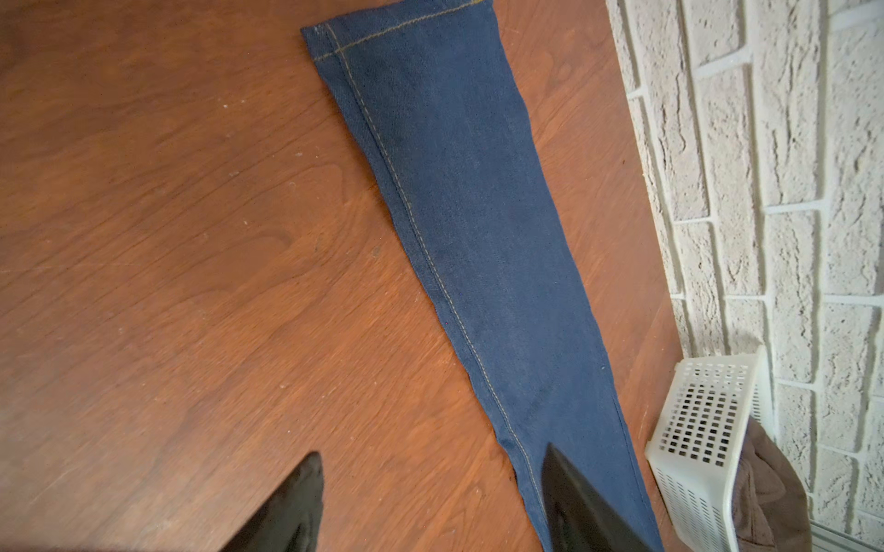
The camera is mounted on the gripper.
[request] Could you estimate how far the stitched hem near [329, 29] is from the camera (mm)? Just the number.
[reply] 170
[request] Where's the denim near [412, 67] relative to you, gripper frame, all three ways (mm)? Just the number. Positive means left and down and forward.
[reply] [11, -117, 179]
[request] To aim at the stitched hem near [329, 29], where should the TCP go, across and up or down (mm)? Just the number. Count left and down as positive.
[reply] [55, -130]
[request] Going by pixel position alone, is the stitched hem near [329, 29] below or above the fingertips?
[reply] above
